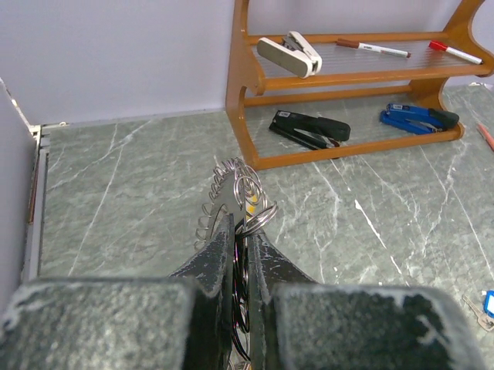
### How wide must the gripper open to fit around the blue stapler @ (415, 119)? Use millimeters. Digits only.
58

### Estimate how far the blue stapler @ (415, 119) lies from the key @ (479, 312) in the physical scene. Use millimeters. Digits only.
396

